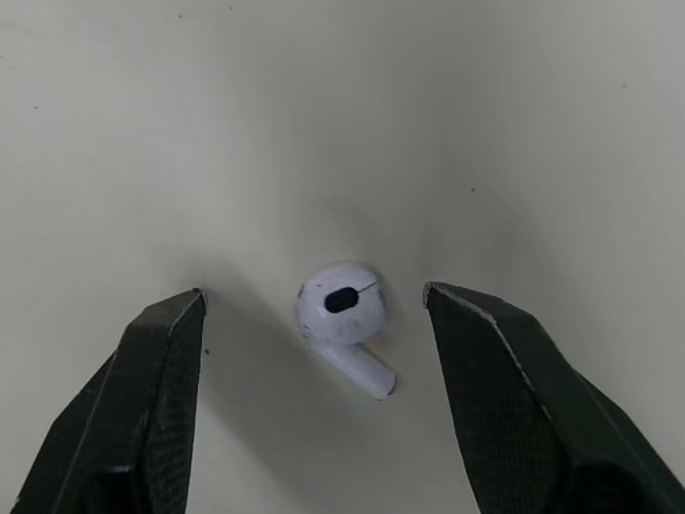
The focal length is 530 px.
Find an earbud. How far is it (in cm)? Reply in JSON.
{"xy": [345, 310], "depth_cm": 9.9}
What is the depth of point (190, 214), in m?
0.099
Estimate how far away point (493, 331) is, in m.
0.075
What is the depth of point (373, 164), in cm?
9.8
